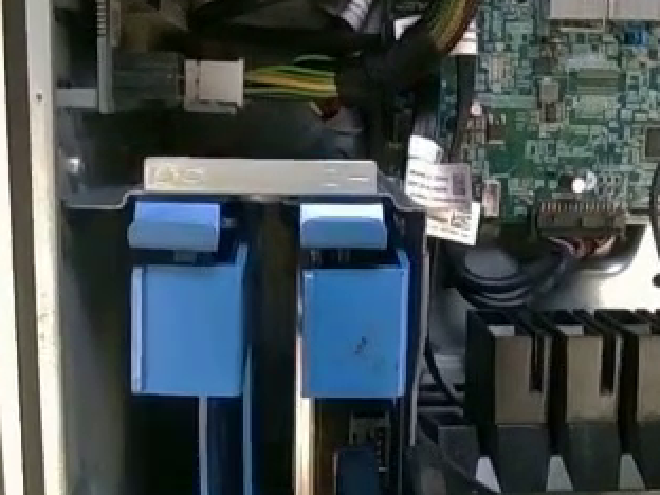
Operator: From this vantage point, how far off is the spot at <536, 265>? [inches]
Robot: 11.8 inches
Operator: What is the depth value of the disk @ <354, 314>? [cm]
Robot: 16.5 centimeters
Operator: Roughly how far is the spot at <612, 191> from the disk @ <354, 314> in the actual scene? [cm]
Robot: 17.4 centimeters
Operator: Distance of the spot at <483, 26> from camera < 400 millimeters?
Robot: Yes
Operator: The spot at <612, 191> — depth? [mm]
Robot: 304 millimeters
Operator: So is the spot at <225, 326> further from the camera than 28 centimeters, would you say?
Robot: No
